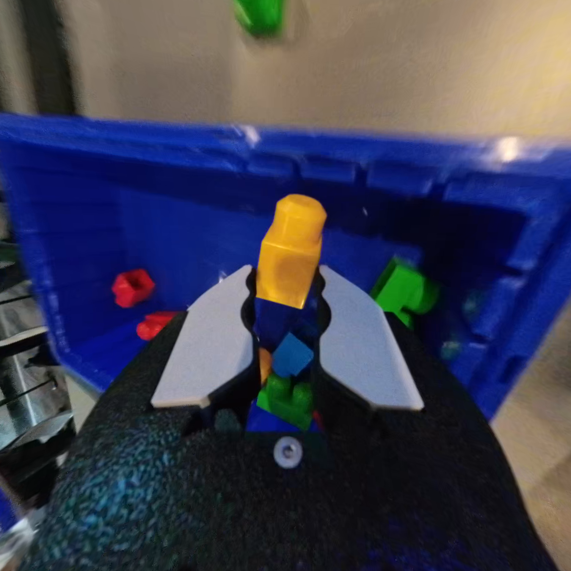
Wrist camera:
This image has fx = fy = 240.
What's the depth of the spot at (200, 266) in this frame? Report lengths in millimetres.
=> 293
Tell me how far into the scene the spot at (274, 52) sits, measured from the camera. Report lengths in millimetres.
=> 190
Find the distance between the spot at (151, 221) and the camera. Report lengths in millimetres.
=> 306
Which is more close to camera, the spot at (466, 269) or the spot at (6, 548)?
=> spot at (466, 269)
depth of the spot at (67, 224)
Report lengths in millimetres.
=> 277
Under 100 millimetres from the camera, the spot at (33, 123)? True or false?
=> false
